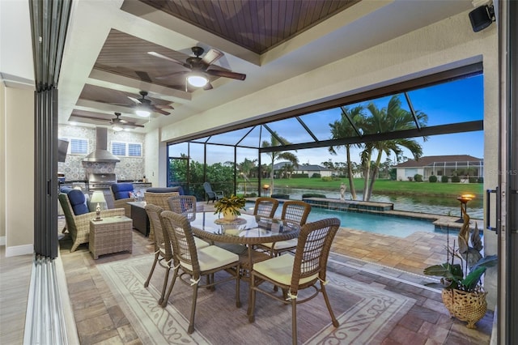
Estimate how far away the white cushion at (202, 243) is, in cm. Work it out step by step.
Opposite edges: (193, 238), (209, 245)
Real span ≈ 20.0 cm
Apparent span = √((209 − 193)² + (245 − 238)²) = 17 px
Focal length ≈ 240 px
Depth = focal length × real span / apparent span = 240 × 20.0 / 17 = 282.4 cm
